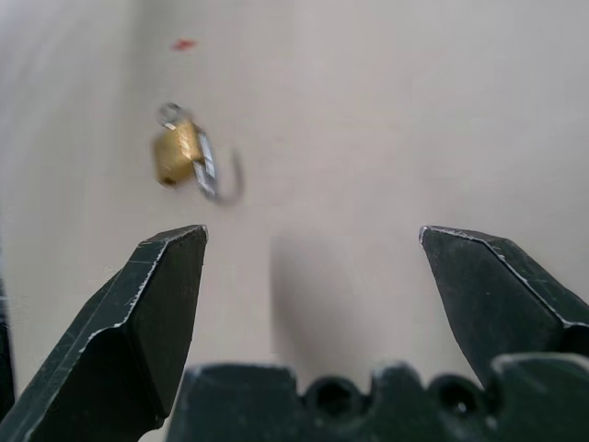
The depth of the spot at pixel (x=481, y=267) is 7.5 centimeters.
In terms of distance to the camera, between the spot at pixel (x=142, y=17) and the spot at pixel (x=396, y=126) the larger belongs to the spot at pixel (x=142, y=17).
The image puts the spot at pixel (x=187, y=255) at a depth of 8.3 centimeters.
